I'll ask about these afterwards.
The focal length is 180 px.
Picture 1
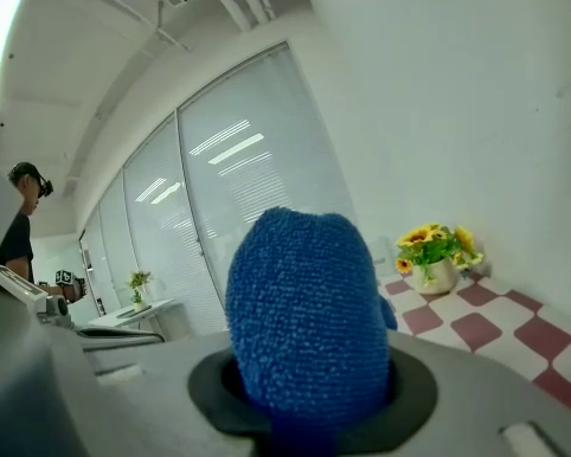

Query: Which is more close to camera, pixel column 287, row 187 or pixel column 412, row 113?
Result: pixel column 412, row 113
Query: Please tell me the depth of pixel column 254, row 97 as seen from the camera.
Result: 109.1cm
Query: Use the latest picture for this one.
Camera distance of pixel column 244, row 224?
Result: 114.2cm
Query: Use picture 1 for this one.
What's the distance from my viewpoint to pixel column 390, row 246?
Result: 79.7cm
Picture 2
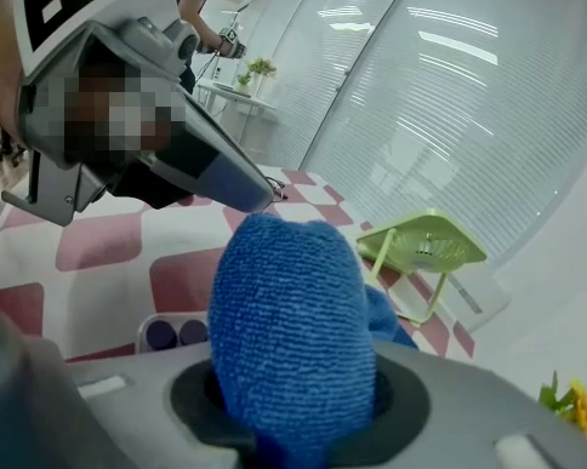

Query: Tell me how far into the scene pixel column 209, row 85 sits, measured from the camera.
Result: 96.2cm
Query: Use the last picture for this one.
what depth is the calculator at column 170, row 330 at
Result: 8.8cm
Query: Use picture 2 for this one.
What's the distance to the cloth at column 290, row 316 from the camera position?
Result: 5.5cm
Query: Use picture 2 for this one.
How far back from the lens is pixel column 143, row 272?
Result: 12.6cm
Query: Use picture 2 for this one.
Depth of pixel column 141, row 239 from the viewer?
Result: 14.4cm
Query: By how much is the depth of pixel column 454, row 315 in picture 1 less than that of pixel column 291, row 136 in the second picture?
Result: 96.9cm
